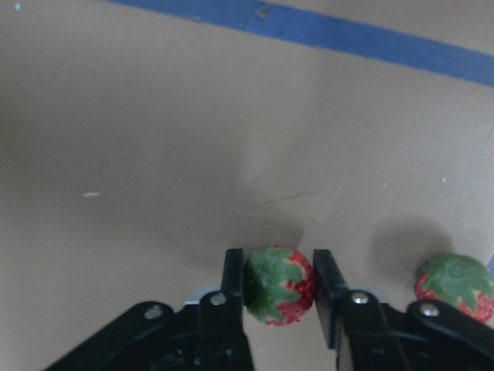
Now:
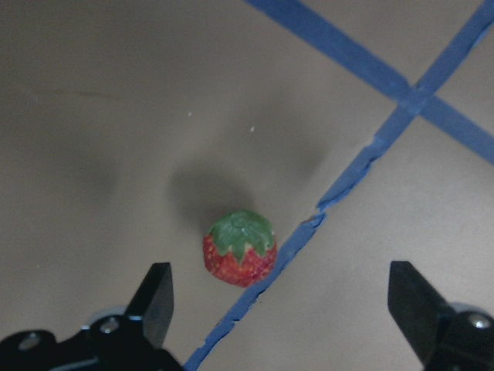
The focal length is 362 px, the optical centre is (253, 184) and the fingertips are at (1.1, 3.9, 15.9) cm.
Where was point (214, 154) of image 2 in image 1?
[410, 212]
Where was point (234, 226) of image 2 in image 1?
[453, 276]
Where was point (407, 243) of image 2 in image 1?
out of view
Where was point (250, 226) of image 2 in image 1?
[470, 273]
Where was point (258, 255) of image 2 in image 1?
[488, 297]
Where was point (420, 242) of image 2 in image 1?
out of view
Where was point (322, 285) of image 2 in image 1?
out of view
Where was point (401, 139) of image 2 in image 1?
out of view
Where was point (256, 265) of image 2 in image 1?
[488, 307]
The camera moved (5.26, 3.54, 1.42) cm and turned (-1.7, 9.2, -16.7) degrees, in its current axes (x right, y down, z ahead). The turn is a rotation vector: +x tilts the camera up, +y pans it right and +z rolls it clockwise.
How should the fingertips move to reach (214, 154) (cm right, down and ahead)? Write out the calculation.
Same point in image 1: (410, 212)
Lens distortion: small
Corrected for the turn = (410, 212) rotated by (1.7, -9.2, 16.7) degrees = (333, 234)
Shift in x = 333 - 214 = 119 px
Pixels from centre = 333 - 253 = 80 px
Depth = (focal length × move right - pixels from centre × move ahead) / shift = (362 × 5.26 - 80 × 1.42) / 119 = (1904.12 - 113.6) / 119 = 1790.52 / 119 = 15.0 cm
Right of the camera = (x - centre x) × depth / focal length = (214 - 253) × 15.0 / 362 = -1.6 cm
Down from the camera = (y - centre y) × depth / focal length = (154 - 184) × 15.0 / 362 = -1.2 cm
Offset = (right, down, depth) - fingertips = (-1.6, -1.2, 15.0) - (1.1, 3.9, 15.9) = (-2.7, -5.1, -0.9) cm
Would closing now pinch that exact spot? no
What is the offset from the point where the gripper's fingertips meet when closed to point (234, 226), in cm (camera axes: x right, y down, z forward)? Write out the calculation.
Same point in image 1: (453, 276)
Lens distortion: small
Corrected for the turn = (453, 276) rotated by (1.7, -9.2, 16.7) degrees = (352, 301)
Shift in x = 352 - 234 = 118 px
Pixels from centre = 352 - 253 = 99 px
Depth = (focal length × move right - pixels from centre × move ahead) / shift = (362 × 5.26 - 99 × 1.42) / 118 = (1904.12 - 140.58) / 118 = 1763.54 / 118 = 14.9 cm
Right of the camera = (x - centre x) × depth / focal length = (234 - 253) × 14.9 / 362 = -0.8 cm
Down from the camera = (y - centre y) × depth / focal length = (226 - 184) × 14.9 / 362 = 1.7 cm
Offset = (right, down, depth) - fingertips = (-0.8, 1.7, 14.9) - (1.1, 3.9, 15.9) = (-1.9, -2.2, -1.0) cm
Would closing now pinch that exact spot? no
